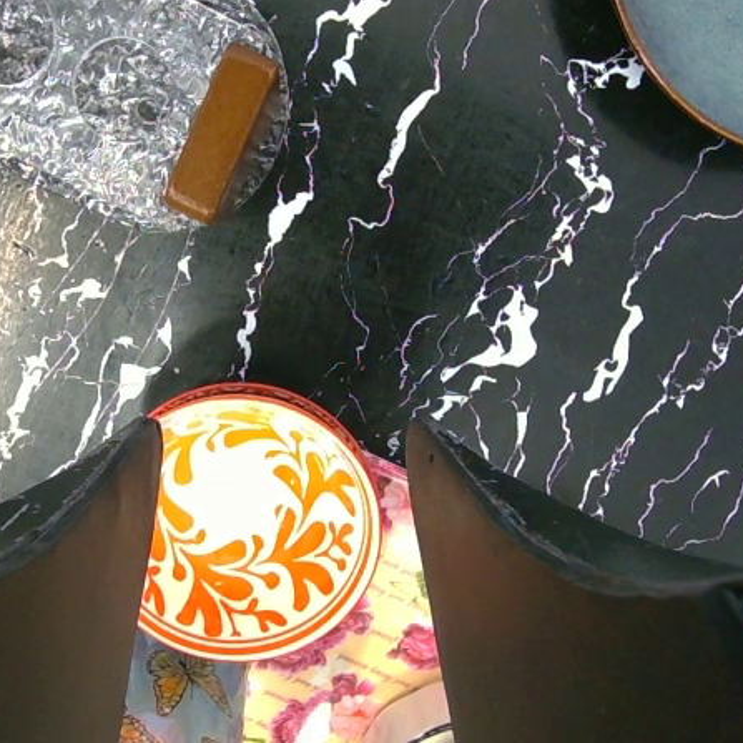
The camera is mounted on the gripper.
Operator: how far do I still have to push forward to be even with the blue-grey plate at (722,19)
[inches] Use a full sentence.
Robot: Projected onto the approach axis, the distance from the fingertips to the blue-grey plate at (722,19) comes to 8.3 inches.
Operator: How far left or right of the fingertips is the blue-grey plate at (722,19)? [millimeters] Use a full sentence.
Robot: Measured left/right from the fingertips, the blue-grey plate at (722,19) sits 190 millimeters right.
